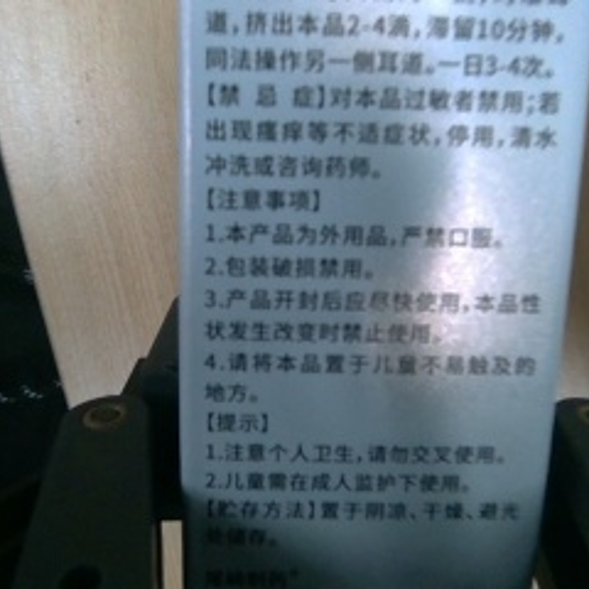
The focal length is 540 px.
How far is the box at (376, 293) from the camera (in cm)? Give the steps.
Actual span ≈ 4.6 cm
Opposite edges: (183, 292), (565, 295)
Span in the image = √((565 − 183)² + (295 − 292)²) = 382 px
Distance from the camera = focal length × actual span / span in the image = 540 × 4.6 / 382 = 6.5 cm
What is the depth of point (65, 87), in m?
0.145
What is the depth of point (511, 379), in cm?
6.6
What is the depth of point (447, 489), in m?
0.068
